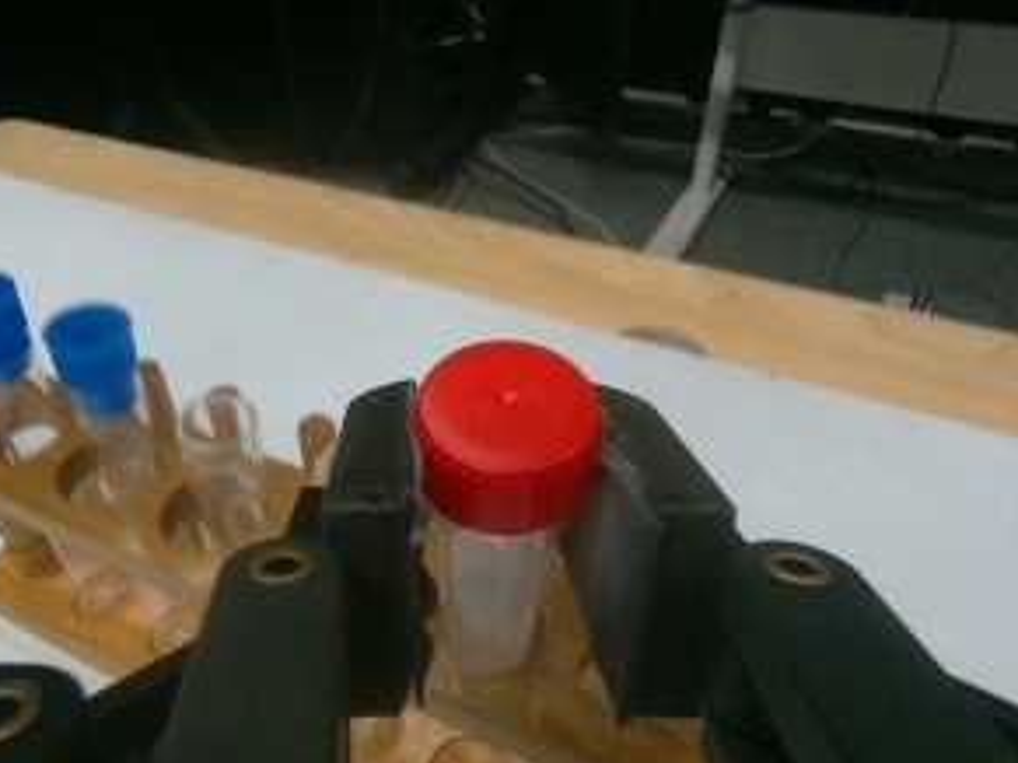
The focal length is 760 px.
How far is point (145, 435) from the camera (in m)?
0.164
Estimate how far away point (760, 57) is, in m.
1.429
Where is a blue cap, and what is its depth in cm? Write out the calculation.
Position in the image: (89, 334)
Edge pixels: (83, 305), (105, 415)
Apparent size = √((105 - 83)² + (415 - 305)²) = 112 px
Real size ≈ 2.2 cm
Depth = focal length × real size / apparent size = 760 × 2.2 / 112 = 14.9 cm
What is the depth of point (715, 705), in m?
0.072
